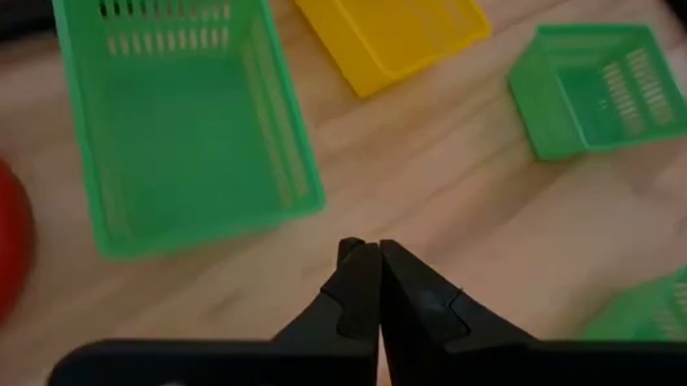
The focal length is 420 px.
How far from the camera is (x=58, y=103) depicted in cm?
25.0

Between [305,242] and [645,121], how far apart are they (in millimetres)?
360

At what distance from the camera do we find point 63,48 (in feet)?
0.68

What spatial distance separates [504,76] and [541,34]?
0.167 feet

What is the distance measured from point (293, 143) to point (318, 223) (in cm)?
6.5

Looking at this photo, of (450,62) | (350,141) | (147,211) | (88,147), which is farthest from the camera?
(450,62)

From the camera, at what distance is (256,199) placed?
273 millimetres

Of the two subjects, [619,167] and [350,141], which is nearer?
[350,141]

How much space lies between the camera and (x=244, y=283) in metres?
0.26

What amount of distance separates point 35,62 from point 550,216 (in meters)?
0.39

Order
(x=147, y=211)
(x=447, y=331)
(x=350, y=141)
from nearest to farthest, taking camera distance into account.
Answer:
(x=447, y=331), (x=147, y=211), (x=350, y=141)

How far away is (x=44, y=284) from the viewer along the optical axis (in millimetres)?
222

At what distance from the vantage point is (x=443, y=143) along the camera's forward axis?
339 mm

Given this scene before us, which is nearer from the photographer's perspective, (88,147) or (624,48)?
(88,147)

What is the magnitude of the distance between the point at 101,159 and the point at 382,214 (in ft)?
0.59

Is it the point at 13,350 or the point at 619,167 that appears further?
the point at 619,167

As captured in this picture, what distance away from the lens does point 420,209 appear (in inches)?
12.38

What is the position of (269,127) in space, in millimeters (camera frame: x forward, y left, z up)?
(275, 49, 43)

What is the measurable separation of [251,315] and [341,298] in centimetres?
19.7

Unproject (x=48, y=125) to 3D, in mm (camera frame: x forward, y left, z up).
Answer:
(244, 174, 40)

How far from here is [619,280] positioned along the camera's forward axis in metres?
0.36

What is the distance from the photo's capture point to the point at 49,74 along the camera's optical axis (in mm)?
253

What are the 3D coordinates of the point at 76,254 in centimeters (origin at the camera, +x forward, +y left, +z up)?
(23.1, 14.8, -3.4)
